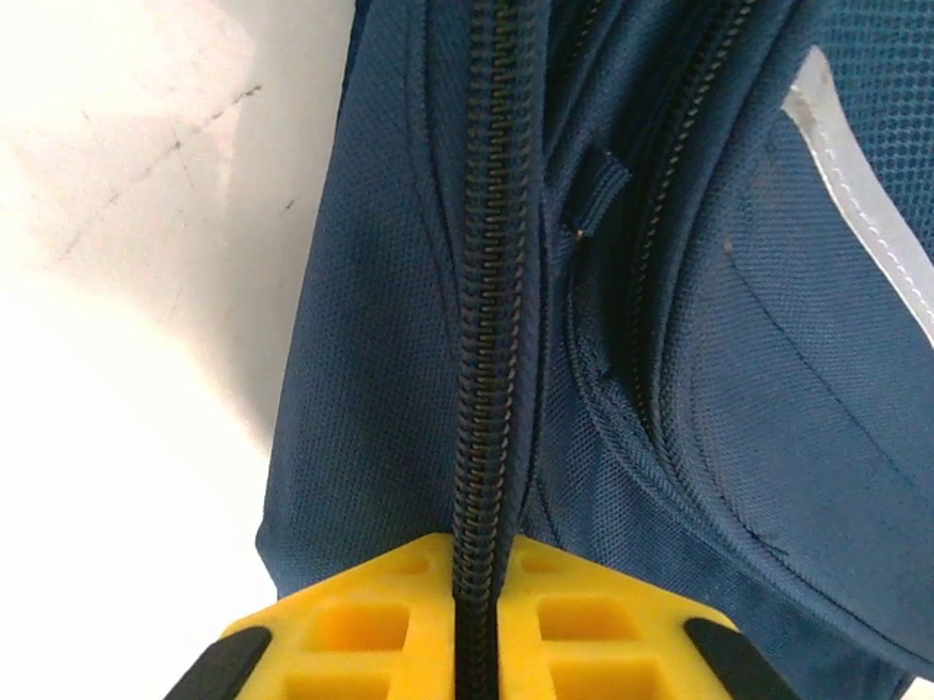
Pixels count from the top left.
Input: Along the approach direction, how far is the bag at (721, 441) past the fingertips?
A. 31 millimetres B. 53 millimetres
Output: A. 31 millimetres
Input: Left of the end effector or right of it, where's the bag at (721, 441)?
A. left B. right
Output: B. right
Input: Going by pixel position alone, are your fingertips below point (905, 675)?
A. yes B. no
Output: B. no
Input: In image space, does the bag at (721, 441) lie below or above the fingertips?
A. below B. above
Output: B. above
